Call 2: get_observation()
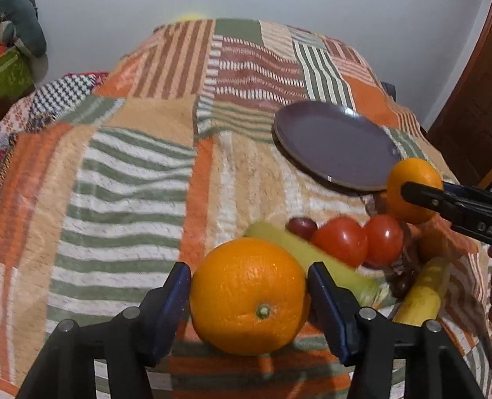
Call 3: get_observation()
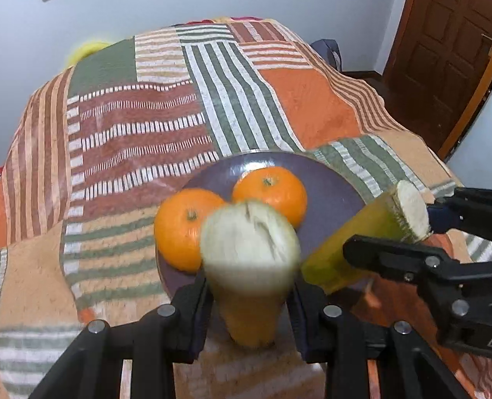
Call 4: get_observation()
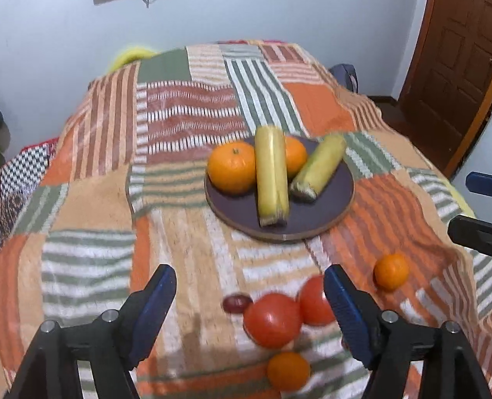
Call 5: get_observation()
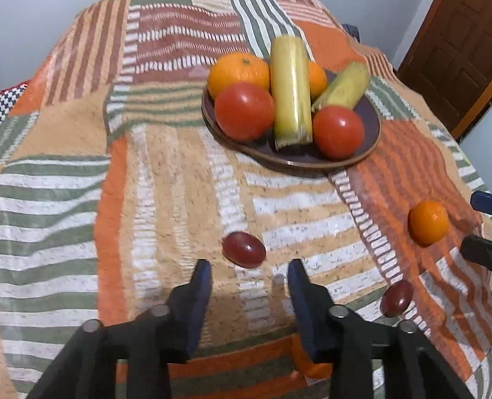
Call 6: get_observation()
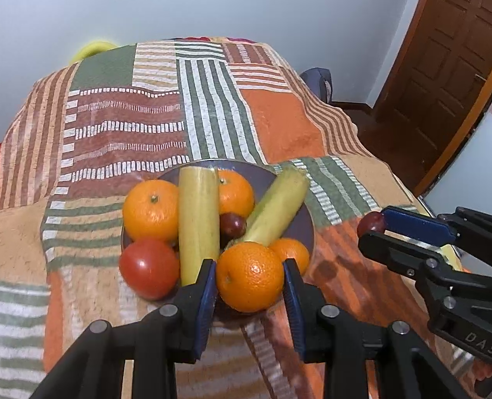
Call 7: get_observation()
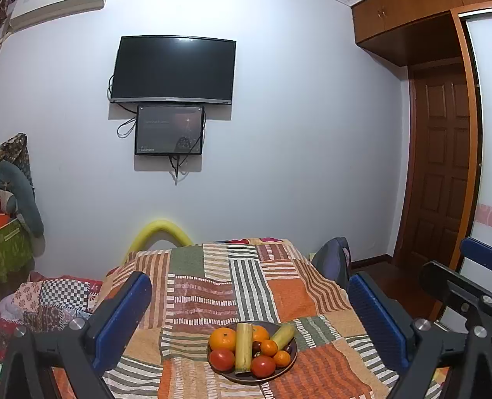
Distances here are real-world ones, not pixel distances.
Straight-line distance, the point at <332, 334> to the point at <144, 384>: 42.7 centimeters.
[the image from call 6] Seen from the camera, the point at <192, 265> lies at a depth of 17.1 centimeters.
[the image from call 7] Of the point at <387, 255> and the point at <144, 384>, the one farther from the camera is the point at <387, 255>.
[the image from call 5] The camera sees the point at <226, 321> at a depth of 12.8 centimeters.
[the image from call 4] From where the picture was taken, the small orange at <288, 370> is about 13.9 centimeters away.
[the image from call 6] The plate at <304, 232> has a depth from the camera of 23.2 centimeters.
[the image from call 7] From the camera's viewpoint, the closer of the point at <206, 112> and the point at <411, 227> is the point at <206, 112>.
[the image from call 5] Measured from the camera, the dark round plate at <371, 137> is 20.7 centimeters away.
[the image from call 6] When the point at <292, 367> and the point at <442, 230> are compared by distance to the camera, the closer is the point at <442, 230>.
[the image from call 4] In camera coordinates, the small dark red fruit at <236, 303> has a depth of 19.2 centimeters.
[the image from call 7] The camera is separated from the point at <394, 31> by 116.1 centimeters.
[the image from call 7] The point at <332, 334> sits 47.2 centimeters from the camera.
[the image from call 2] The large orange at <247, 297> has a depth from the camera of 8.6 centimeters.
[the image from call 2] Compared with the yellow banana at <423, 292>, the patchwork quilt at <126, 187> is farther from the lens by 7.0 centimeters.
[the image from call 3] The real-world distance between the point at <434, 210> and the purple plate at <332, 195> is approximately 11.6 centimeters.
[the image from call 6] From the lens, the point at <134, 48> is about 37.6 centimeters away.
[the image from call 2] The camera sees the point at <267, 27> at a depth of 48.3 centimeters.
